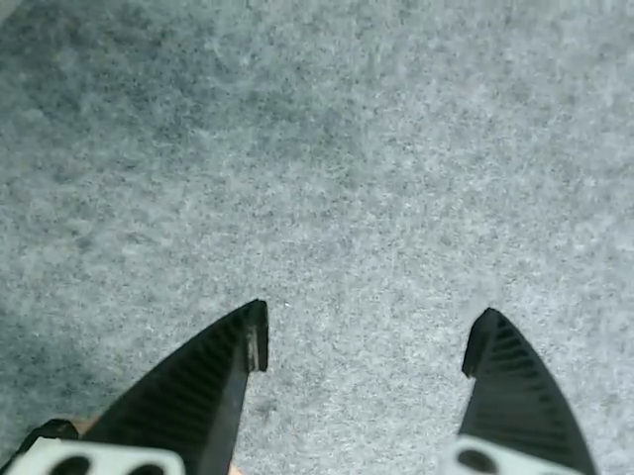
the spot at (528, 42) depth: 159 mm
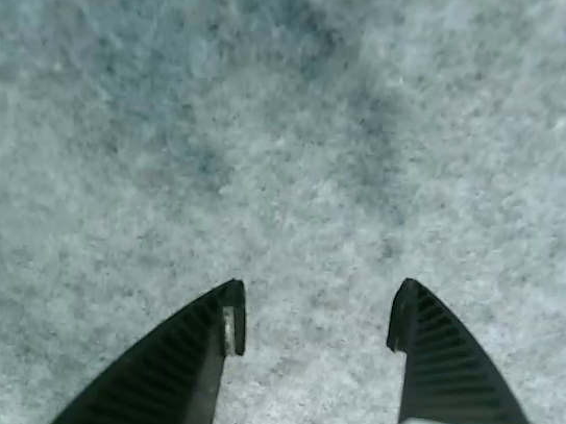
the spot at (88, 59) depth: 125 mm
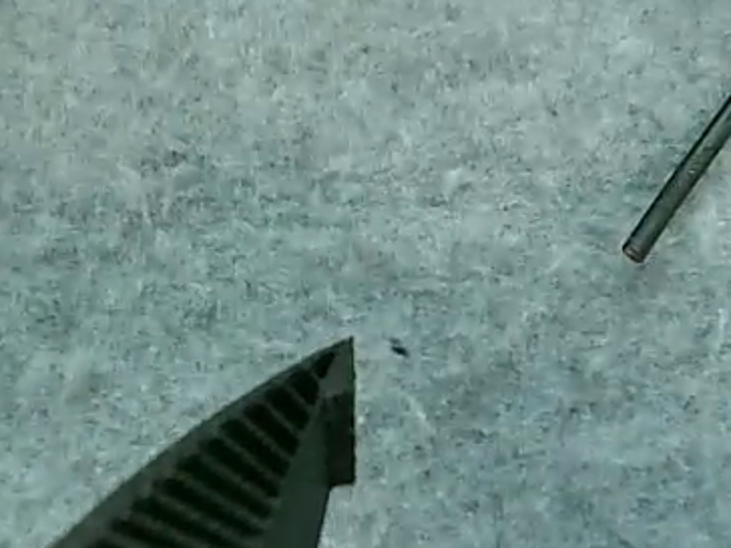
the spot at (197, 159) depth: 210 mm
